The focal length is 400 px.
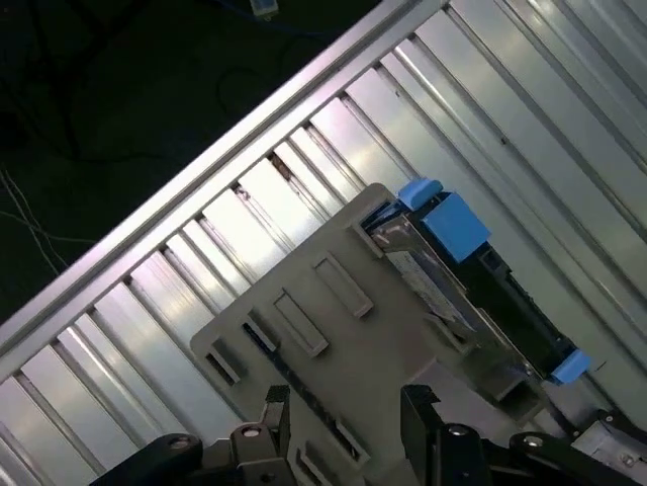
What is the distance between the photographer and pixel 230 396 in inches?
12.78

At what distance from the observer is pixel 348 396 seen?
32.4 centimetres

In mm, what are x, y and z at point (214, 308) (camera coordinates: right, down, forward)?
(-88, 51, 334)

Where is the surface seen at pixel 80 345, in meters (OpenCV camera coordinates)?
(-0.200, 0.082, 0.330)

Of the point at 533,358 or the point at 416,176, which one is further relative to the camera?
the point at 416,176

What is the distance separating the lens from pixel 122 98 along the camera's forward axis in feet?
3.685

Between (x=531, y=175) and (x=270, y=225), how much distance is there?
0.226 metres

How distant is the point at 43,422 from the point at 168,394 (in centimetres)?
10.4

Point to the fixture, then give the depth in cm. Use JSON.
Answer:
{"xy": [324, 304], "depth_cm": 32.4}

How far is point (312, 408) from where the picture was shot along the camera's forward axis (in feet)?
0.992

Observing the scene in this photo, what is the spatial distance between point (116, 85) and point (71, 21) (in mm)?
215

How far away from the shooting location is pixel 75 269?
1.083ft

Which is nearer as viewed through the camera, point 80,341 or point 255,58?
point 80,341

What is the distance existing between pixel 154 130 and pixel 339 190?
3.167ft

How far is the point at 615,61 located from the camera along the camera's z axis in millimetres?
342

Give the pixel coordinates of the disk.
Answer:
(429,284)

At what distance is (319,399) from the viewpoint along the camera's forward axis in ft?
1.062

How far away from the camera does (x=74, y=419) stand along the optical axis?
0.327 m

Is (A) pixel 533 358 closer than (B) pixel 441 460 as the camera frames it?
No
